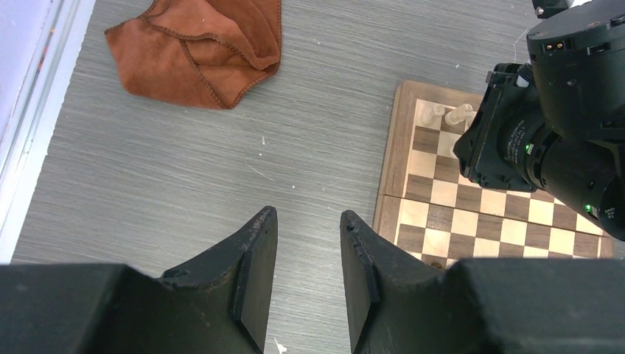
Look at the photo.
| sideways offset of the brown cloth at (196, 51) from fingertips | Left 13 cm. |
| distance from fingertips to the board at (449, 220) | 28 cm. |
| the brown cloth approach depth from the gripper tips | 25 cm. |
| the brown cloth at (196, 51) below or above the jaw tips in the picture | Above. |
